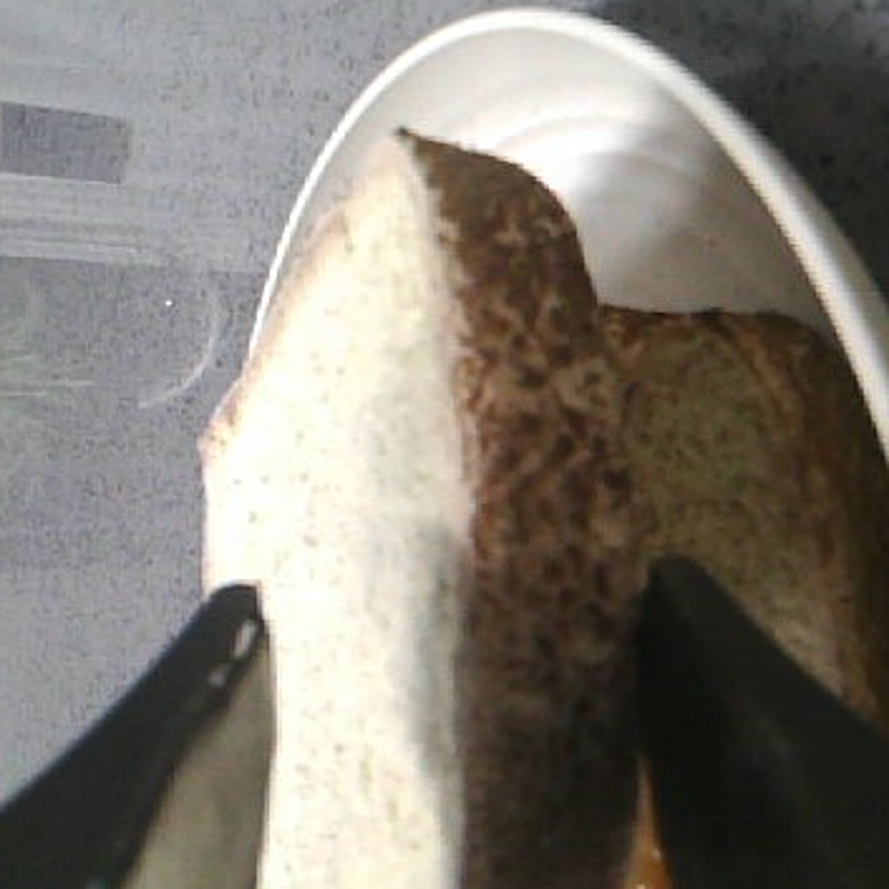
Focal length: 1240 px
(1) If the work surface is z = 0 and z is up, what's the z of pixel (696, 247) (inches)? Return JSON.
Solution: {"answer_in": 0}
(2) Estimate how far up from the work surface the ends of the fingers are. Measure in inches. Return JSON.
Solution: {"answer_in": 2}
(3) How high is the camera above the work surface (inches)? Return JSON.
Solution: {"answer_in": 5}
